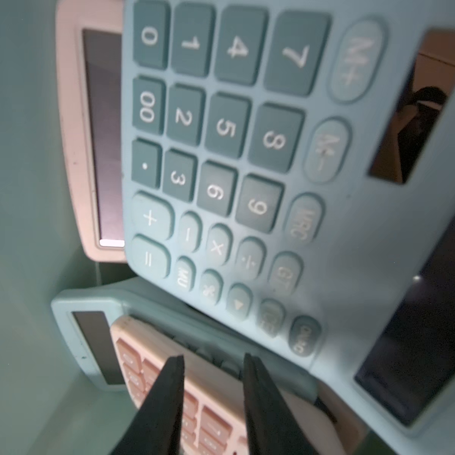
what's the in-plane offset to the blue calculator @ [240, 158] from the tool tip's line
Answer: 0.8 cm to the right, 6.8 cm up
How far forward of the tool tip is the blue calculator @ [240, 158], along the tool axis?
Answer: 2.5 cm
